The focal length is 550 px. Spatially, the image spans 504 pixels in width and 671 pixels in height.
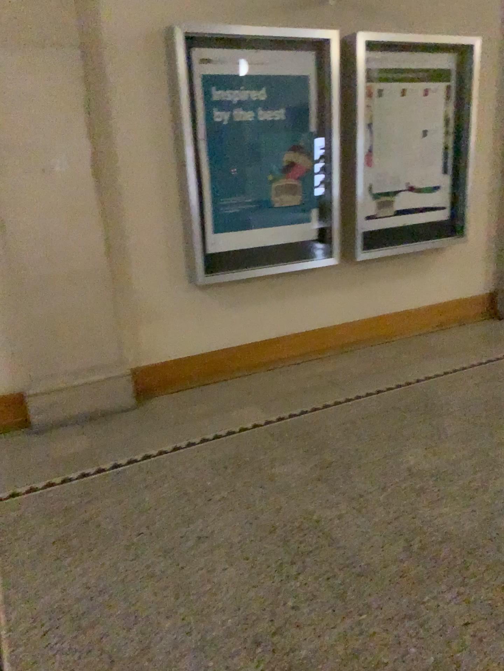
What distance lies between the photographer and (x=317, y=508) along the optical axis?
240cm

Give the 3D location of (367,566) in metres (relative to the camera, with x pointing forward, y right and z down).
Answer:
(2.06, 0.43, 0.88)

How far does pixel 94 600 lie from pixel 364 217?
310 cm

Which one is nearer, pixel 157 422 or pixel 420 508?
pixel 420 508

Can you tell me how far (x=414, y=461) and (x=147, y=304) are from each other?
187 centimetres

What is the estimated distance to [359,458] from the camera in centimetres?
278

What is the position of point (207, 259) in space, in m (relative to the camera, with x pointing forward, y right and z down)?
(3.60, -0.28, -0.45)

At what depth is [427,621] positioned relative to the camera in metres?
1.80

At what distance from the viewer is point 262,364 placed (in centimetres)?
401

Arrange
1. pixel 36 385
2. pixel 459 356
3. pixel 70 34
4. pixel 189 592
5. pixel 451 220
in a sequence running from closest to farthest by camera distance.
1. pixel 189 592
2. pixel 70 34
3. pixel 36 385
4. pixel 459 356
5. pixel 451 220

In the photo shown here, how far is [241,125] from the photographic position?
347cm

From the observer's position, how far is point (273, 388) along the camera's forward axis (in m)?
3.71

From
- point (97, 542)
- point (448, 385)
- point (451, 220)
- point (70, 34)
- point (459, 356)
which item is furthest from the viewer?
point (451, 220)

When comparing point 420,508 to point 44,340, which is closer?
point 420,508

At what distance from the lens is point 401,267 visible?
14.6 feet

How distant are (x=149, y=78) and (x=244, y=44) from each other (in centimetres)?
62

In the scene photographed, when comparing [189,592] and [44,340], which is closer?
[189,592]

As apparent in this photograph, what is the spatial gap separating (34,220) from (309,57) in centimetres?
201

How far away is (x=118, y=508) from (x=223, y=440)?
29.1 inches

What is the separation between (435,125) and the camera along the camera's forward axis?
13.5 ft

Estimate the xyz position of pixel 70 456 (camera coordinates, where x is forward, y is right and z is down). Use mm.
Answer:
(2959, -960, 683)

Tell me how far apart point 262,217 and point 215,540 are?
2175mm

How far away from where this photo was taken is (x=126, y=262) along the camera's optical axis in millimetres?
3410
